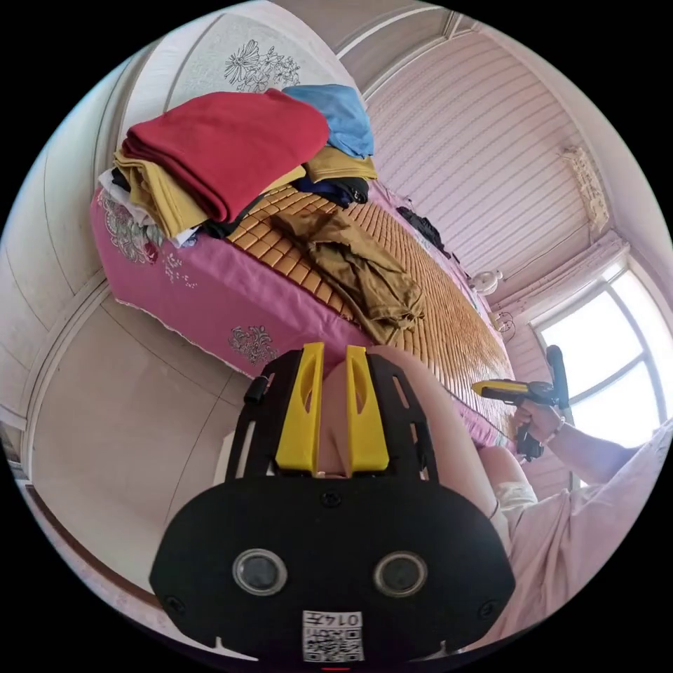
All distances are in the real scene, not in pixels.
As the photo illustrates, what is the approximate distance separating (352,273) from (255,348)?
244mm

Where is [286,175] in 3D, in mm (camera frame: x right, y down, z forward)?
(-103, -334, 303)

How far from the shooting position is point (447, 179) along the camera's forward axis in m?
1.483

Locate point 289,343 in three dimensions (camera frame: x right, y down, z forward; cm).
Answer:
(-8.9, 0.1, 35.2)

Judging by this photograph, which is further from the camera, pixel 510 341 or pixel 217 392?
pixel 510 341

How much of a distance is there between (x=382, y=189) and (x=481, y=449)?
1917 mm

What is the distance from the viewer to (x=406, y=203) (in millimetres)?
1726

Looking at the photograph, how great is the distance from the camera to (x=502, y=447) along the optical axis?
585mm

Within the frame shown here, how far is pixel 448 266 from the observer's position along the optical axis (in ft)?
4.376

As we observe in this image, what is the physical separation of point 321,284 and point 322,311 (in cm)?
5.5

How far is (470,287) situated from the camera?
1.584m

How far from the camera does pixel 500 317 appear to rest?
222.8cm

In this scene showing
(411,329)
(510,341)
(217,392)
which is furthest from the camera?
(510,341)

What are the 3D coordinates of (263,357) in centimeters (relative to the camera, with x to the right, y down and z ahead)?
(-15.7, 3.1, 40.3)

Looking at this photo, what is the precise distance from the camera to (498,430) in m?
0.608

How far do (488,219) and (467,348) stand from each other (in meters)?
2.127

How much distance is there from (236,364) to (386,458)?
472mm

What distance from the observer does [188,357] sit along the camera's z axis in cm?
64.0

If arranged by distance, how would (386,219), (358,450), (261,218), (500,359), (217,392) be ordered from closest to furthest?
(358,450) < (261,218) < (217,392) < (386,219) < (500,359)

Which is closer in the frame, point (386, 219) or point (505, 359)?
point (386, 219)

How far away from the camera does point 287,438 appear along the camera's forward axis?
6.7 cm

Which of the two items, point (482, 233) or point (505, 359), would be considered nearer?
point (505, 359)

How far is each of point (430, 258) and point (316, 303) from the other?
3.263 feet
